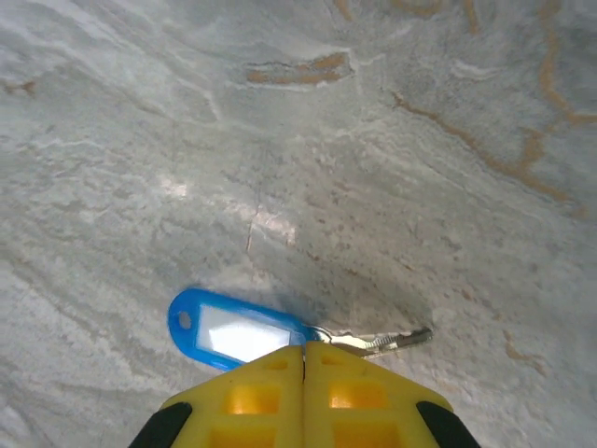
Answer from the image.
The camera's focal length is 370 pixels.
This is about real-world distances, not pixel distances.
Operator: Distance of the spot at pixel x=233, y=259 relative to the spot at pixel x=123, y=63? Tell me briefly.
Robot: I get 0.058 meters.
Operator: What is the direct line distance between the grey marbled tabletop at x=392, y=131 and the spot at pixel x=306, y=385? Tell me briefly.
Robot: Best guess: 0.056 meters.
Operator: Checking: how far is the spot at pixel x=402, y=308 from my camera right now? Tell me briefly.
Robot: Depth: 0.097 meters.
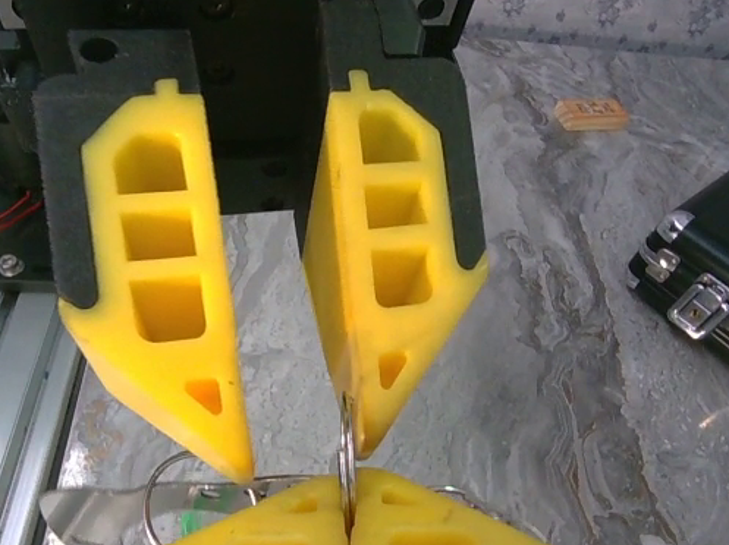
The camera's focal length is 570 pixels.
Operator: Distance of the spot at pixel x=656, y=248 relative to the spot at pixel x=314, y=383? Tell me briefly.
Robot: I get 0.229 meters.
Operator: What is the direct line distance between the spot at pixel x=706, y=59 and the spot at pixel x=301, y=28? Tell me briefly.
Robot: Best guess: 0.721 meters.
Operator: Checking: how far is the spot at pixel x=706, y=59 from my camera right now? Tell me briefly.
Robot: Depth: 0.675 meters.
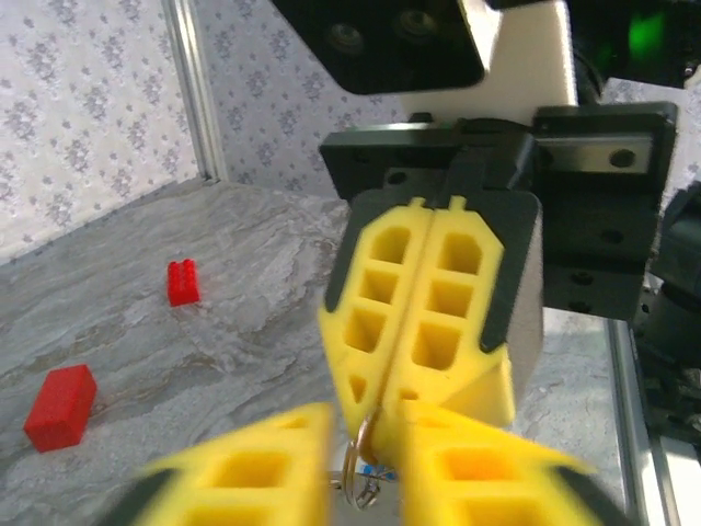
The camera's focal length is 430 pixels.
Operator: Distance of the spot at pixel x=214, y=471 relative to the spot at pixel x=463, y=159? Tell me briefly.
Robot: I get 0.092 meters.
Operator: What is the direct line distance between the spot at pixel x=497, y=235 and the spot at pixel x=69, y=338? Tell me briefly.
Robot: Best guess: 0.473 meters.
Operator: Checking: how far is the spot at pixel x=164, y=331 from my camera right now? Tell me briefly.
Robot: Depth: 0.441 meters.
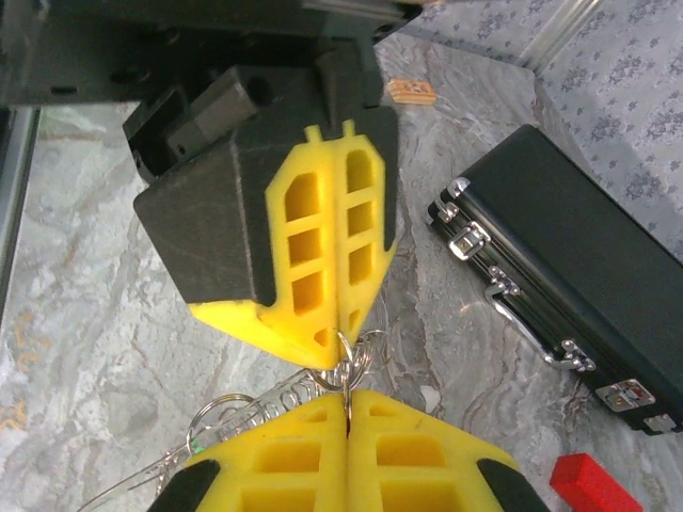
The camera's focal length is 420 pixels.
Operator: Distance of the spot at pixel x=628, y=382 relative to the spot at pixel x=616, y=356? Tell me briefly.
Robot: I get 0.026 meters.
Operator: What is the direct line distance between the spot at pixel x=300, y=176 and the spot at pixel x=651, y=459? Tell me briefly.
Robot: Best guess: 0.477 meters.
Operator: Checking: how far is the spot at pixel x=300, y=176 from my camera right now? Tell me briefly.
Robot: Depth: 0.093 meters.
